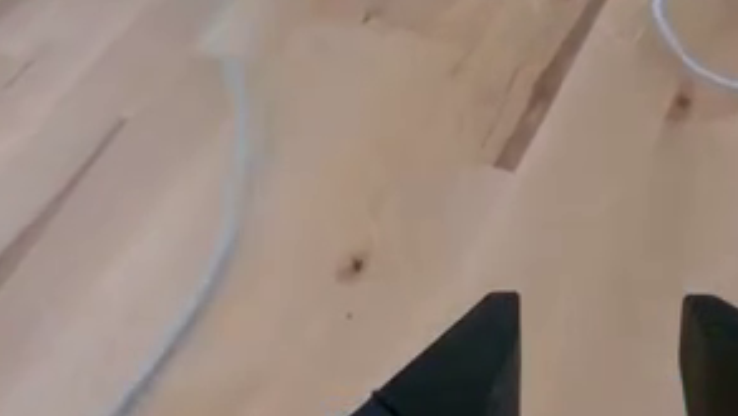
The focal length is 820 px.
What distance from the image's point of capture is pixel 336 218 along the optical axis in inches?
12.70

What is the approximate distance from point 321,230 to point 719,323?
0.239 m

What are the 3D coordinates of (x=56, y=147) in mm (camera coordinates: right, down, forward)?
(-133, -27, 386)

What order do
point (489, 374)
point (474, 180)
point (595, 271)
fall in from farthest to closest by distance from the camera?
point (474, 180)
point (595, 271)
point (489, 374)

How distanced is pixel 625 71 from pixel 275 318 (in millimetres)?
169

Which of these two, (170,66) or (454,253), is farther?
(170,66)

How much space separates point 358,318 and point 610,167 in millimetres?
109

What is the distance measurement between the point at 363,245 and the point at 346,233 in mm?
10

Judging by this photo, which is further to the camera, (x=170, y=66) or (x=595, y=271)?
(x=170, y=66)

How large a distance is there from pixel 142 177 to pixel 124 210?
0.017 metres

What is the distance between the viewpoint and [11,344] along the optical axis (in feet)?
1.079

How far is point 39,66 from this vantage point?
42.3 cm

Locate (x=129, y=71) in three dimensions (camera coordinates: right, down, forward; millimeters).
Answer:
(-108, -63, 404)

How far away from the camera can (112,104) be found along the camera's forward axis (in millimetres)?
394

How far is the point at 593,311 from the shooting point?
0.886ft

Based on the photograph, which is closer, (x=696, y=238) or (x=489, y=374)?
(x=489, y=374)

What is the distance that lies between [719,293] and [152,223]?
22.0 cm

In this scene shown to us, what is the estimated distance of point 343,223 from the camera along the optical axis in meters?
0.320

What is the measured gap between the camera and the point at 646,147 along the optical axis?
0.989ft

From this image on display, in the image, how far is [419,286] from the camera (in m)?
0.295

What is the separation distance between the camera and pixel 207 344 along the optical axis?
12.04 inches

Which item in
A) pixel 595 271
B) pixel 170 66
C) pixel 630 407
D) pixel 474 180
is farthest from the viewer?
pixel 170 66

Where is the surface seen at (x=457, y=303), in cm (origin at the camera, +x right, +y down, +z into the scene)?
(3.1, 3.3, 28.7)
